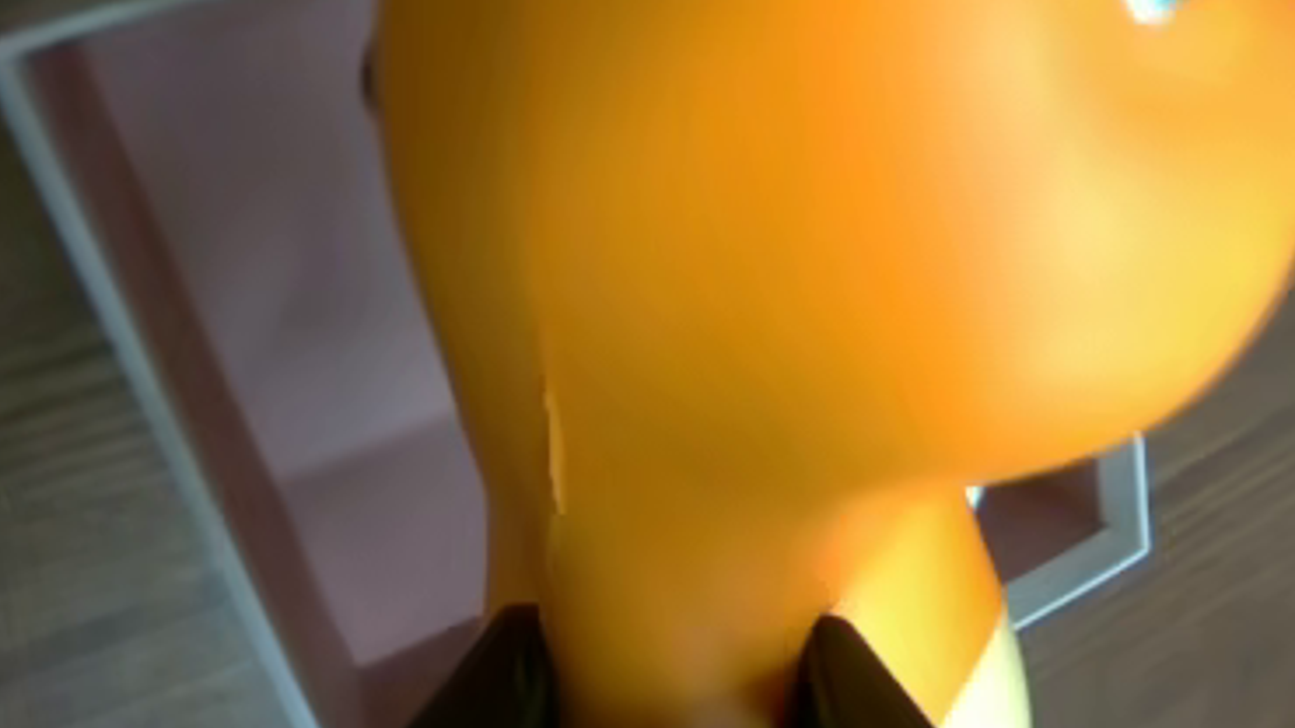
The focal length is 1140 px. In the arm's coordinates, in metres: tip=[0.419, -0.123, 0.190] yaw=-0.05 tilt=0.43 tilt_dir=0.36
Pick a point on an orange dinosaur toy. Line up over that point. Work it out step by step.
Orange dinosaur toy: at (869, 68)
Where the gripper would land: (664, 655)
Error right in the image ≈ 0.006 m
Error up in the image ≈ 0.050 m
Image right, in the arm's axes = (cos(yaw), sin(yaw)) = (cos(-0.05), sin(-0.05)) = (0.999, -0.050)
Image up, in the arm's axes = (-sin(yaw), cos(yaw)) = (0.050, 0.999)
Move = error right · image right + error up · image up = 0.006 · (0.999, -0.050) + 0.050 · (0.050, 0.999) = (0.008, 0.050) m
Goal = tip + move = (0.419, -0.123) + (0.008, 0.050) = (0.427, -0.073) m
Length of the move = √(0.008² + 0.050²) = 0.051 m
Already lined up (within 0.02 m)? 0.051 ≥ 0.02, so no
